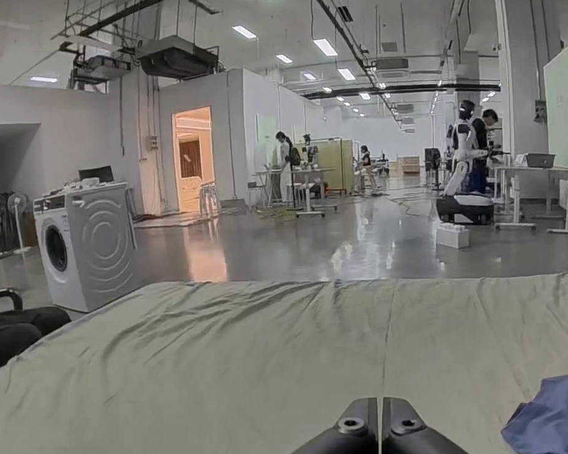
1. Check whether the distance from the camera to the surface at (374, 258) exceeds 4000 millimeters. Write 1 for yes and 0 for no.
0
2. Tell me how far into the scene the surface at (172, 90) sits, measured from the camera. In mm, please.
~7554 millimeters.
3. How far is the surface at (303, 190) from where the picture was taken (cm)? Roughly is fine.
~650 centimeters.
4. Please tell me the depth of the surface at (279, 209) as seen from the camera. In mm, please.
~6320 millimeters.
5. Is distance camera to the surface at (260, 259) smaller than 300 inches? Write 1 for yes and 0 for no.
1
